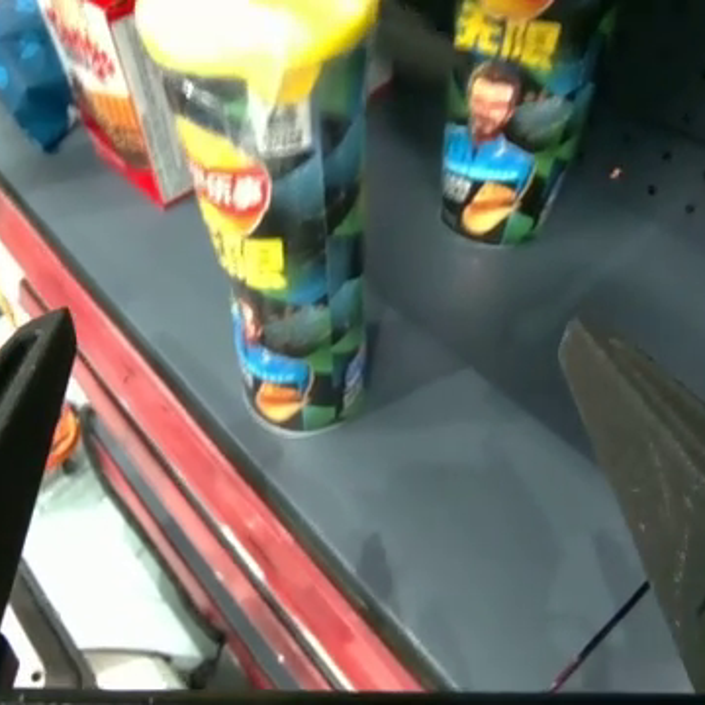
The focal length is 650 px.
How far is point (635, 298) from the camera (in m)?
0.368
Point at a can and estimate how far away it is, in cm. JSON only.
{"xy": [529, 42], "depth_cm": 30.4}
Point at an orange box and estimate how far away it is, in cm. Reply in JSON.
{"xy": [112, 71], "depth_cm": 38.2}
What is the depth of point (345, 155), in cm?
20.8
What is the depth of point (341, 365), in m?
0.295
